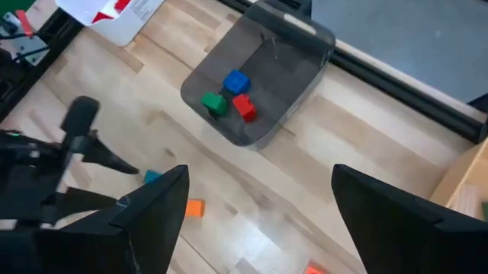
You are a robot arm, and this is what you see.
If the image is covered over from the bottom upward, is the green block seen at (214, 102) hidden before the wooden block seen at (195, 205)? No.
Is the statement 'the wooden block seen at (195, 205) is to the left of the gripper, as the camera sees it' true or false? True.
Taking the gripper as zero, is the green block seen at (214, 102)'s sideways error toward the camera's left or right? Left.
